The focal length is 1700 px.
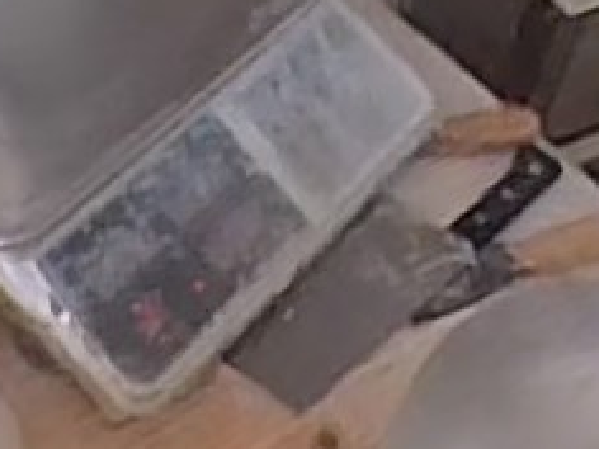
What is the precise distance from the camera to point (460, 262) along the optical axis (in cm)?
107.3

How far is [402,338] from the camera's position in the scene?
103.9 cm

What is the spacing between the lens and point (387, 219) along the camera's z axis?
1084 mm

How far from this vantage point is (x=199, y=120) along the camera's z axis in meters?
1.012

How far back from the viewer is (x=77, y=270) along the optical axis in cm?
94.4

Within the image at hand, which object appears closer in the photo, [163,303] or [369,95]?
[163,303]

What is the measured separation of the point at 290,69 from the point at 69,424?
0.863 ft

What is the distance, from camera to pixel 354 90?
3.515ft

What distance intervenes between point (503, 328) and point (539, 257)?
163 mm

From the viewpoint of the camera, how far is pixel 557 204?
1104mm

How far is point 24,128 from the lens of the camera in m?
1.313

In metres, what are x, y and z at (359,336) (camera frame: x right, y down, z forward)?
(0.035, 0.067, 1.036)

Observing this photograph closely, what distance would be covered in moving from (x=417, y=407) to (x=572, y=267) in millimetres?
200

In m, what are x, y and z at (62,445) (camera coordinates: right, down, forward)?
(-0.132, 0.123, 0.937)

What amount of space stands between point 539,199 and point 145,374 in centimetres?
30.9

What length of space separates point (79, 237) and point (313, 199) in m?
0.154

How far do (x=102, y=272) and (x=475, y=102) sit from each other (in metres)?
0.334

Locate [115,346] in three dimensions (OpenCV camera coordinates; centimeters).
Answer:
(-10.2, 6.8, 94.3)

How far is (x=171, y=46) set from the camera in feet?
3.856
